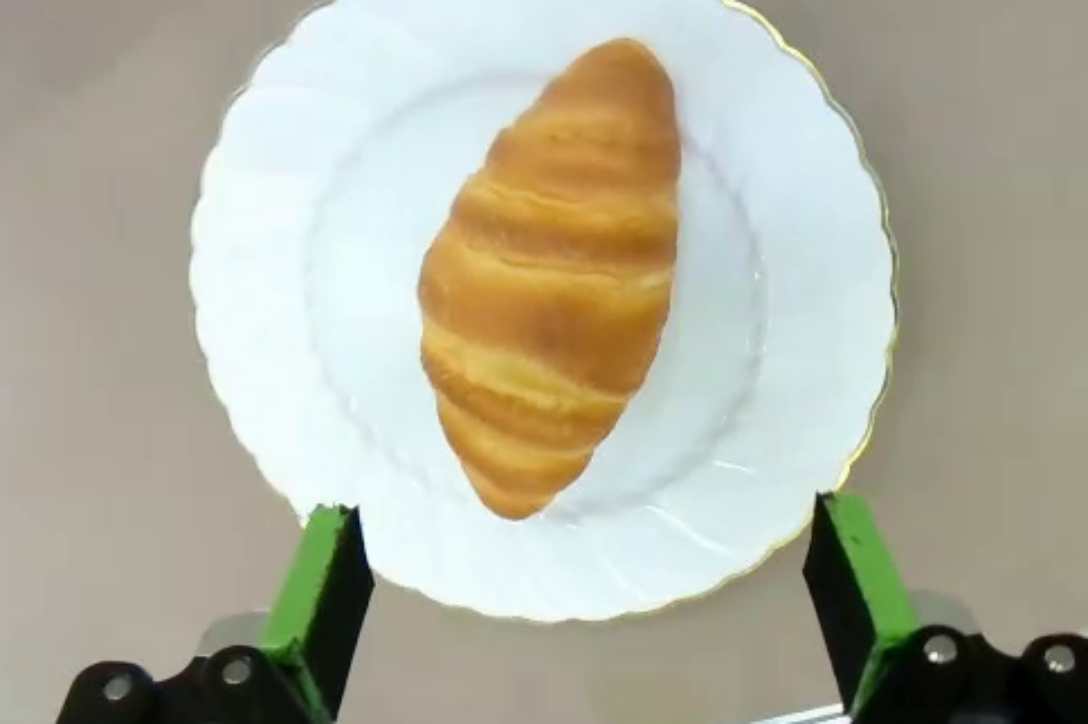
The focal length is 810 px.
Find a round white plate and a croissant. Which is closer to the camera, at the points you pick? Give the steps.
Round white plate: pixel (356, 129), depth ≈ 23.3 cm
Croissant: pixel (545, 279), depth ≈ 20.0 cm
Comparison: 20.0 < 23.3
Answer: croissant
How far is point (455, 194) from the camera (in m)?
0.237
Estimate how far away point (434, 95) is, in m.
0.227
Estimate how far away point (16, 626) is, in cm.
35.7
